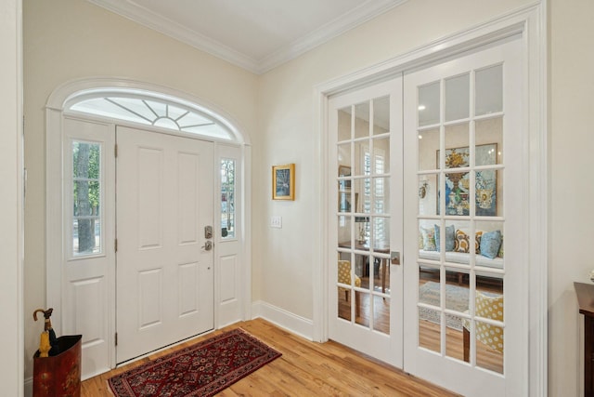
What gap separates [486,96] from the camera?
6.14 ft

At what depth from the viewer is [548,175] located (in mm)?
1611

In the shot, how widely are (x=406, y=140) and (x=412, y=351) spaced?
5.41 ft

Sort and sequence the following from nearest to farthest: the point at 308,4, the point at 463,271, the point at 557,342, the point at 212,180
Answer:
the point at 557,342
the point at 463,271
the point at 308,4
the point at 212,180

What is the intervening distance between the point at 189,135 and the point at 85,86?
0.88 m

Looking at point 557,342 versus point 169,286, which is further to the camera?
point 169,286

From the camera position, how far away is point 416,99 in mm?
2162

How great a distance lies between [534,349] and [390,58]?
2.19 meters

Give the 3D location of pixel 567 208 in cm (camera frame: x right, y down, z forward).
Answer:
(152, 6, 157)

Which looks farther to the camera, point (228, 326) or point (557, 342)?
point (228, 326)

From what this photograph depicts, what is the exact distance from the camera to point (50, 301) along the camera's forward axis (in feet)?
6.45

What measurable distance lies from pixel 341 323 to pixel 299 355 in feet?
1.58

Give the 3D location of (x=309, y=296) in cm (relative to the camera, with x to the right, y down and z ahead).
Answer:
(13, 99, 282)

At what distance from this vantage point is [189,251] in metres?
2.81

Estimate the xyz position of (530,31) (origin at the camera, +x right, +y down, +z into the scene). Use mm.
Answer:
(1380, -987, 1648)

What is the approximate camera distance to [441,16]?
2002 millimetres

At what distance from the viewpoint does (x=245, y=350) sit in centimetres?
256

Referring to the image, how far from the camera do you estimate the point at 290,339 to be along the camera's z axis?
9.12ft

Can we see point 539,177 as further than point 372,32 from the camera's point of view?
No

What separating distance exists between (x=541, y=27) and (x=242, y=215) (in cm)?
286

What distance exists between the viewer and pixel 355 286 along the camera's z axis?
2539 millimetres

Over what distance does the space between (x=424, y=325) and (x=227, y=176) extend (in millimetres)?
2366

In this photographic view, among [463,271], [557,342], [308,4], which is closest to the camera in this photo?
[557,342]
